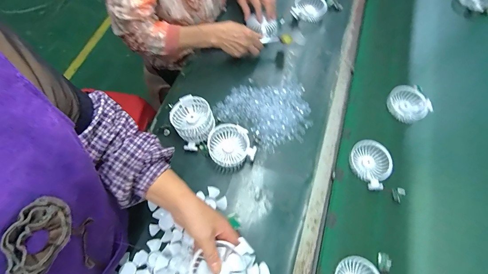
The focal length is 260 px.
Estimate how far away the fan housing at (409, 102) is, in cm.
67.4
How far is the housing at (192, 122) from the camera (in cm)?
61.0
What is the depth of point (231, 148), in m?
0.572
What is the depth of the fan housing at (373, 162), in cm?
60.6
